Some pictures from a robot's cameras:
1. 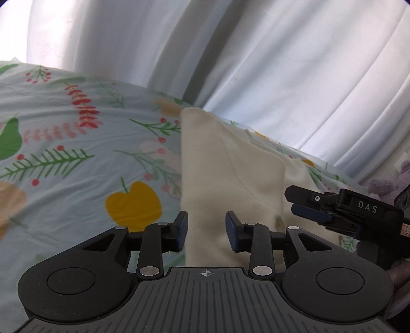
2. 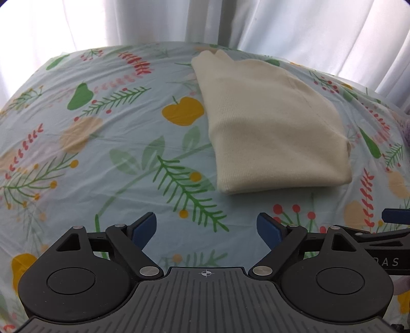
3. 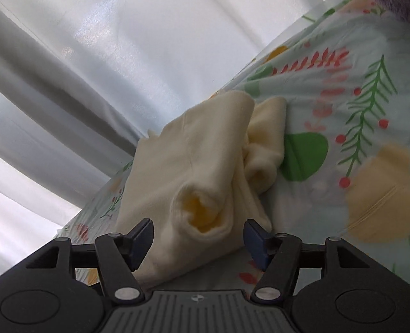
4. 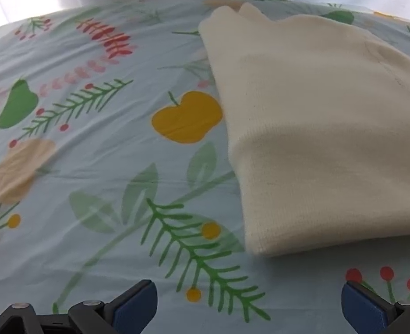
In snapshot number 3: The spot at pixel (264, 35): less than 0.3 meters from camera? no
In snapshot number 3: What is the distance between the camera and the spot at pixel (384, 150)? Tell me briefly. About 0.145 meters.
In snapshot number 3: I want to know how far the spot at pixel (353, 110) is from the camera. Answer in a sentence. It's roughly 0.189 meters from the lens.
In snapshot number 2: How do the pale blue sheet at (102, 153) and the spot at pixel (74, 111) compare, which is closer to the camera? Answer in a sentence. Pretty sure it's the pale blue sheet at (102, 153).
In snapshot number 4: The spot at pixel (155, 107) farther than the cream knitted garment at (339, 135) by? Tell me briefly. Roughly 0.098 meters farther from the camera.
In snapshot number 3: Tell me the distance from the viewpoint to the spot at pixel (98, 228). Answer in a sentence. The spot at pixel (98, 228) sits about 0.484 meters away.
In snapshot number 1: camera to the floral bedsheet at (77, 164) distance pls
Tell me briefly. Around 0.198 meters.
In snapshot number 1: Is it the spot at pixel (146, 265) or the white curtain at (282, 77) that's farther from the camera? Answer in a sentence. The white curtain at (282, 77) sits farther back.
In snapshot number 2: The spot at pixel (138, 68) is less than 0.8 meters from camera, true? yes
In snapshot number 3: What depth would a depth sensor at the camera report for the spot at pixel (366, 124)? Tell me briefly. Approximately 0.169 meters.
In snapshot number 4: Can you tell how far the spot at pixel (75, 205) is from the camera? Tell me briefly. 0.254 meters, roughly.
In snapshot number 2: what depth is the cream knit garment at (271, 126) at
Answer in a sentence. The cream knit garment at (271, 126) sits about 0.221 meters away.
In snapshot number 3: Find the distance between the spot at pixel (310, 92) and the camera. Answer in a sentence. It's about 0.248 meters away.
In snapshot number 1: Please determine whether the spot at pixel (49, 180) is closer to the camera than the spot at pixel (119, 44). yes
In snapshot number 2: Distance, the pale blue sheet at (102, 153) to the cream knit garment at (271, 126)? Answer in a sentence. I'd say 0.225 meters.
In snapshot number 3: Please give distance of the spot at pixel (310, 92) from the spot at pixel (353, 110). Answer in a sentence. That's roughly 0.069 meters.
